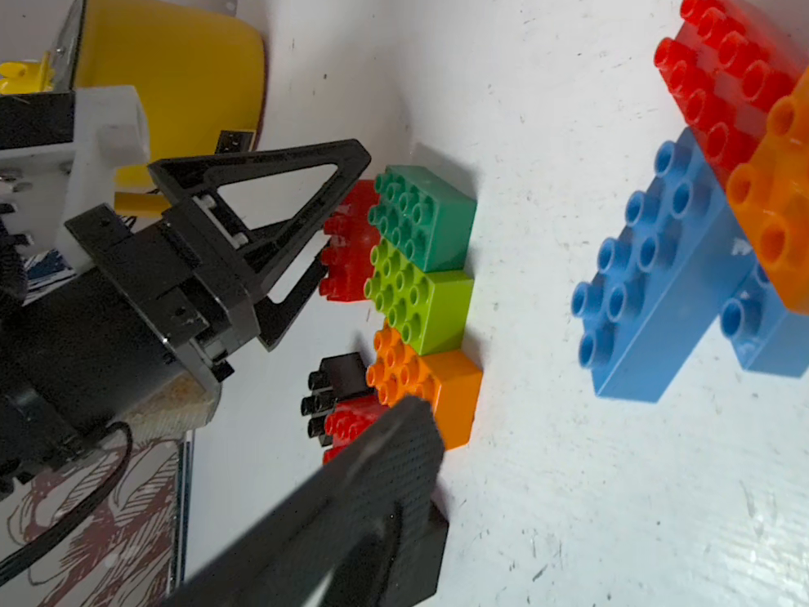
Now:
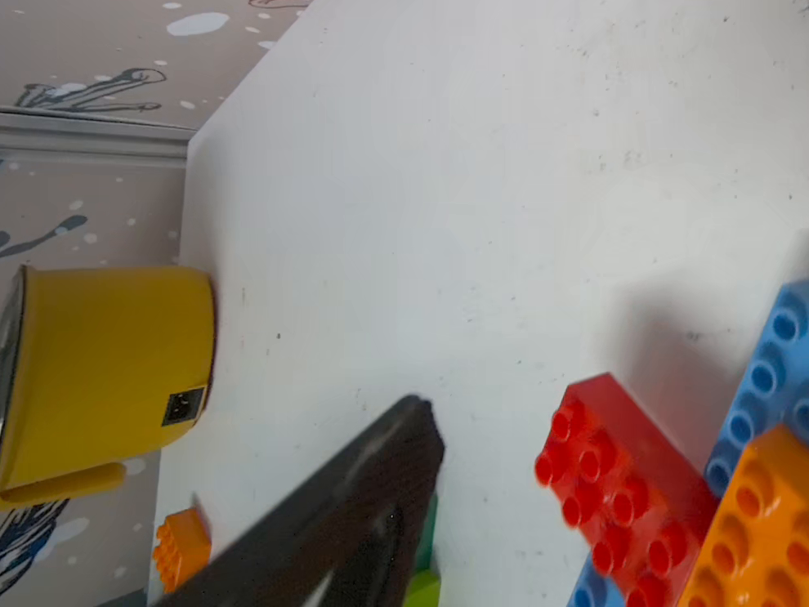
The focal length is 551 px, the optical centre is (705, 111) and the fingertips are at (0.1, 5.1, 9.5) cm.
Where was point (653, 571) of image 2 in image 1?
[743, 125]
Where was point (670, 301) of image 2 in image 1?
out of view
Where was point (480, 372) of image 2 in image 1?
[533, 72]
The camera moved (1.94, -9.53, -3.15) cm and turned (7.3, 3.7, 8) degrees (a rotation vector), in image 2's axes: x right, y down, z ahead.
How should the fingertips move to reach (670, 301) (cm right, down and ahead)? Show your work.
Same point in image 1: out of view, so can't triangulate
Depth ≈ 21.3 cm
Right of the camera ≈ -1.4 cm
Down from the camera ≈ 6.9 cm
Offset = (right, down, depth) - fingertips = (-1.4, 6.9, 21.3) - (0.1, 5.1, 9.5) = (-1.5, 1.8, 11.8) cm
Between the fingers? no
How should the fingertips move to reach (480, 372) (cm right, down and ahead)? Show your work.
Same point in image 1: (533, 72)
Lens distortion: small, but non-square pixels can throw off triangulation
Depth ≈ 27.7 cm
Right of the camera ≈ -11.4 cm
Down from the camera ≈ 12.3 cm
Offset = (right, down, depth) - fingertips = (-11.4, 12.3, 27.7) - (0.1, 5.1, 9.5) = (-11.5, 7.2, 18.2) cm
Between the fingers? no
